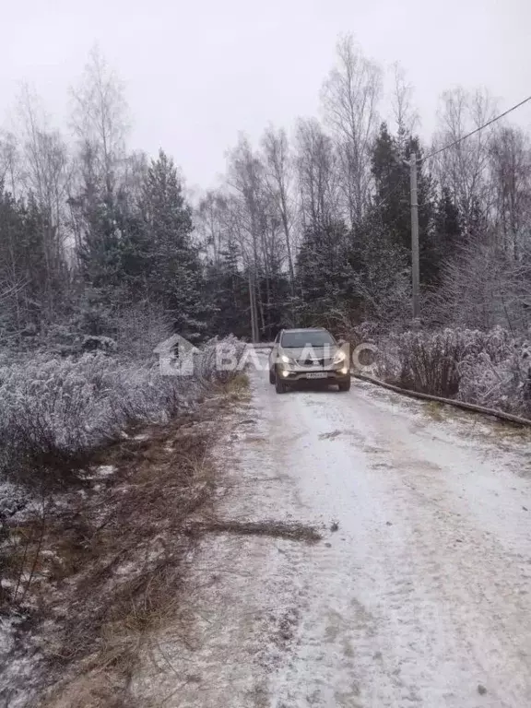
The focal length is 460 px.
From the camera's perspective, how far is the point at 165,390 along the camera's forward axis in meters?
9.56

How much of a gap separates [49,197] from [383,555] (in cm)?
2806

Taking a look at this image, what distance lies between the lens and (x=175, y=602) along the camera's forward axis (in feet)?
9.68

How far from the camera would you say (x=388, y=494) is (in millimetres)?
4590

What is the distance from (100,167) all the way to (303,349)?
2067cm

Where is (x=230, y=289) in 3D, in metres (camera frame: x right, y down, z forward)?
(-3.31, -6.14, 43.66)

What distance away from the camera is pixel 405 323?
695 inches

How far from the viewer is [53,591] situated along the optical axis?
10.6 ft

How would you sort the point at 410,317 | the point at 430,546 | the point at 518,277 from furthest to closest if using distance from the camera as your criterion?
the point at 410,317, the point at 518,277, the point at 430,546

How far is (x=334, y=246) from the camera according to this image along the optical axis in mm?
27734

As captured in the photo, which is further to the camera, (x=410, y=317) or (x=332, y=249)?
(x=332, y=249)

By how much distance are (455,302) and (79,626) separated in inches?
649

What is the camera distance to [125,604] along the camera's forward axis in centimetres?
298

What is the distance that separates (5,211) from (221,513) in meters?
22.5

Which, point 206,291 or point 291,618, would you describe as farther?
point 206,291

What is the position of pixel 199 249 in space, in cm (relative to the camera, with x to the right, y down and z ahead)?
(-391, -621, 2705)

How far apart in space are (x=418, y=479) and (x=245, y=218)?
3518 centimetres

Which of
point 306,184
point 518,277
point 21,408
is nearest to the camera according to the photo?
point 21,408

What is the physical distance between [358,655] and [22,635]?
199 centimetres

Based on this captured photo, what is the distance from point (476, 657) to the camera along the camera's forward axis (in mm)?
2369

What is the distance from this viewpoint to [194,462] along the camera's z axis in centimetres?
600

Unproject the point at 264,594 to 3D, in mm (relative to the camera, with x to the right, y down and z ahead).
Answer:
(-9, 1590, 3016)

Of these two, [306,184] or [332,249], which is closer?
[332,249]
